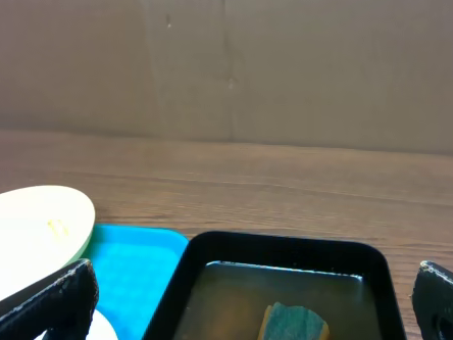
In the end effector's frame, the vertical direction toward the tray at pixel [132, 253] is down.
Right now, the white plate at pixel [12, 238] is 40.3 cm from the gripper tips.
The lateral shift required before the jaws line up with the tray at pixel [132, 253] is 13.6 cm left.
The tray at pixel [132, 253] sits 36.8 cm from the camera.
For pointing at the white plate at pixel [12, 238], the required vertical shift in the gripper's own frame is down.
